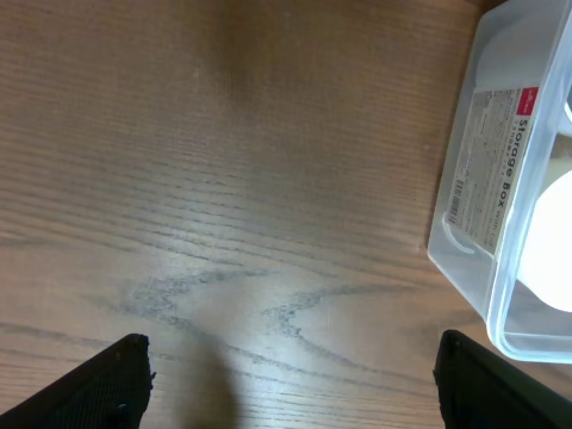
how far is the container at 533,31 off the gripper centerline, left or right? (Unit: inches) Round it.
5 in right
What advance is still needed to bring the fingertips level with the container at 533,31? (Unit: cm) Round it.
approximately 14 cm
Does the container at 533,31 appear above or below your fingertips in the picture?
above
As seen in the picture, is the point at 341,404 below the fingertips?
yes
